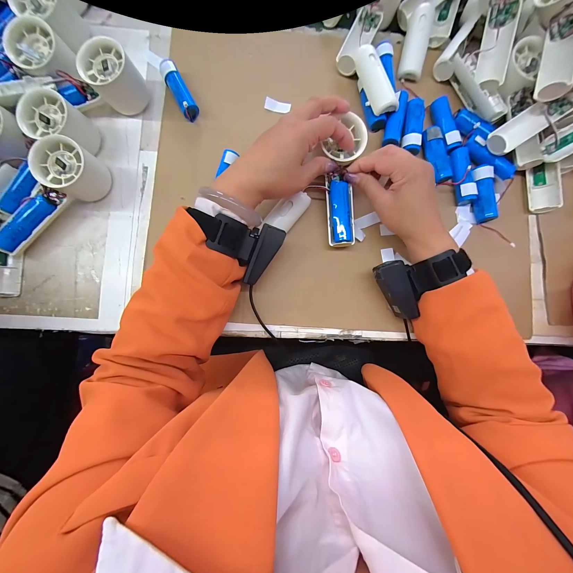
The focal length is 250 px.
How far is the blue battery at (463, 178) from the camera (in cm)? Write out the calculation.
Edges: (458, 146), (467, 204)
Real span ≈ 7.8 cm
Span in the image = √((467 − 458)² + (204 − 146)²) = 59 px
Depth = focal length × real span ÷ span in the image = 250 × 7.8 ÷ 59 = 33.1 cm
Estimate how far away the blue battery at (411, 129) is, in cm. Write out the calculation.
Edges: (417, 97), (410, 153)
Real span ≈ 7.5 cm
Span in the image = √((417 − 410)² + (153 − 97)²) = 56 px
Depth = focal length × real span ÷ span in the image = 250 × 7.5 ÷ 56 = 33.5 cm
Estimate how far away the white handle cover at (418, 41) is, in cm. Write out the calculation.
Edges: (425, 1), (408, 80)
Real span ≈ 11.2 cm
Span in the image = √((425 − 408)² + (80 − 1)²) = 81 px
Depth = focal length × real span ÷ span in the image = 250 × 11.2 ÷ 81 = 34.6 cm
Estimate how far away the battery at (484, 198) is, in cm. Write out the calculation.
Edges: (480, 165), (486, 222)
Real span ≈ 7.6 cm
Span in the image = √((486 − 480)² + (222 − 165)²) = 57 px
Depth = focal length × real span ÷ span in the image = 250 × 7.6 ÷ 57 = 33.3 cm
